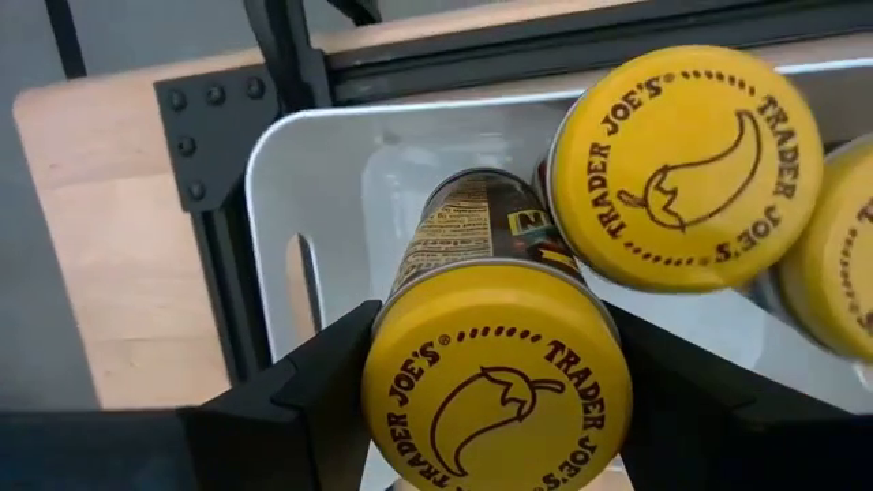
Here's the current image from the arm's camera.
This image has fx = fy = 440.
**In the camera's image, would moving the yellow-lidded jar at [825, 266] straight to the left head it toward the yellow lid at [686, 177]?
A: yes
B: no**
A

**Scanning the image column by column from right to left, which do you reach first, the yellow lid at [686, 177] or the yellow-lidded jar at [825, 266]?
A: the yellow-lidded jar
B: the yellow lid**
A

**If the photo is rotated 90 degrees clockwise, which ends up farther right: the yellow-lidded jar at [825, 266] or the yellow lid at [686, 177]?
A: the yellow-lidded jar
B: the yellow lid**
B

